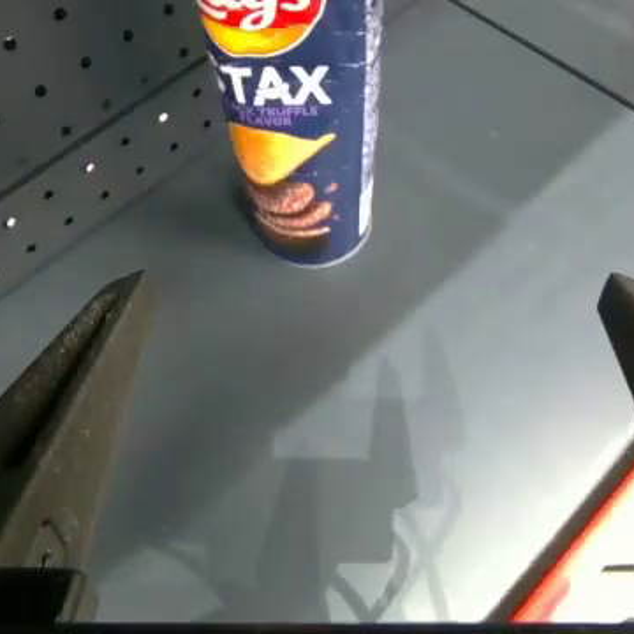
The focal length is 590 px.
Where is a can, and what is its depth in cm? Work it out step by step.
Location: (296, 124)
Edge pixels: (229, 133), (375, 133)
Size in pixels = 375 - 229 = 146 px
Physical size ≈ 5.5 cm
Depth = focal length * physical size / size in pixels = 590 * 5.5 / 146 = 22.2 cm
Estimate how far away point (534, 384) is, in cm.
27.4
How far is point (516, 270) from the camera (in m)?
0.30
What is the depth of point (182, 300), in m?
0.30
